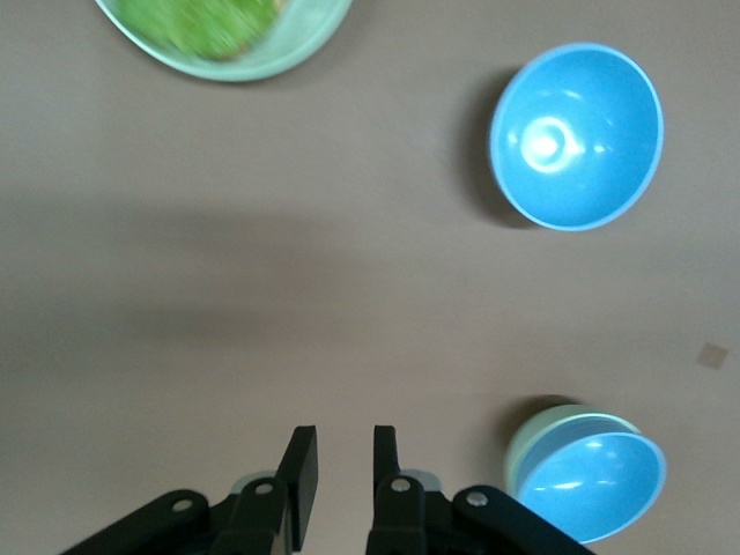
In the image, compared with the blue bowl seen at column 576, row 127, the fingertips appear lower.
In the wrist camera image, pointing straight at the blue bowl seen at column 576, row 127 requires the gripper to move up.
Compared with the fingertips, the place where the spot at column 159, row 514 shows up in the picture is lower.
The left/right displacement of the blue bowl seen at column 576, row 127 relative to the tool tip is 179 mm right.
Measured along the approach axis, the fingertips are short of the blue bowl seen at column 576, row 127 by 223 mm.
